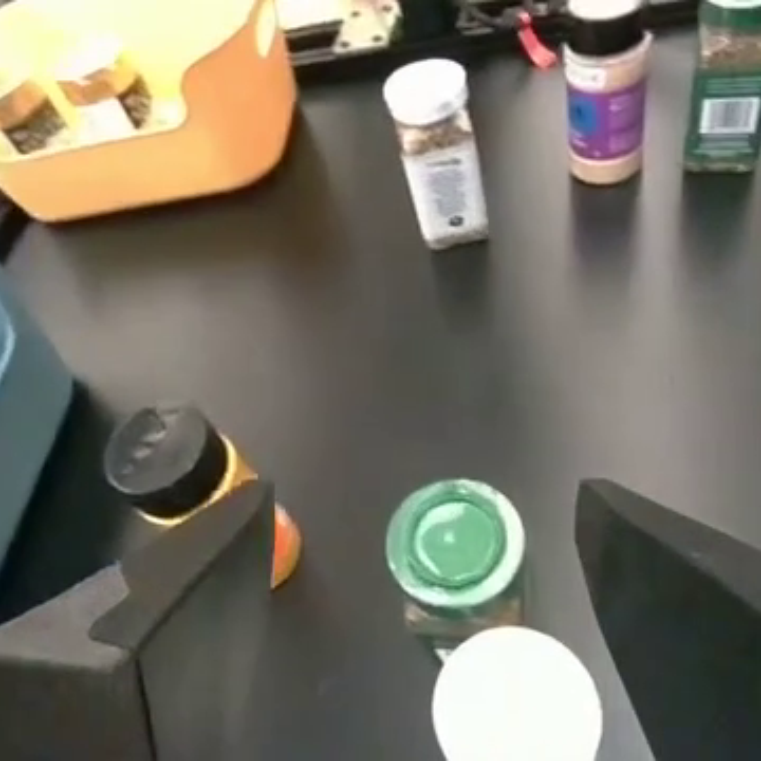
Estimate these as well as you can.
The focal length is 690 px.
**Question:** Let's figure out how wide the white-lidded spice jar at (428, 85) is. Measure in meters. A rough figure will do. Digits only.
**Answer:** 0.04

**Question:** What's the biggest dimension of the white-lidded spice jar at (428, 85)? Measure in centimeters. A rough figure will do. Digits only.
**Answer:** 11

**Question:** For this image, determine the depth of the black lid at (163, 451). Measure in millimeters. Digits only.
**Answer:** 269

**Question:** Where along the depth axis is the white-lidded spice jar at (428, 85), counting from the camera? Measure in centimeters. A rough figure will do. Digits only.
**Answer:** 38

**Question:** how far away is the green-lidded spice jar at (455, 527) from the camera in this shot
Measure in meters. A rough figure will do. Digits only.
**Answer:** 0.22

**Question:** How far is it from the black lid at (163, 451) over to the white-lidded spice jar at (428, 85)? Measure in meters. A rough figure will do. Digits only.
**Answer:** 0.25

